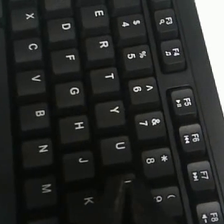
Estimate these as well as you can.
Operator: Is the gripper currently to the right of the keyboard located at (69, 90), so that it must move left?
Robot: Yes
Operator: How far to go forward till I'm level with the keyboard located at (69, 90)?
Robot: Approx. 53 millimeters
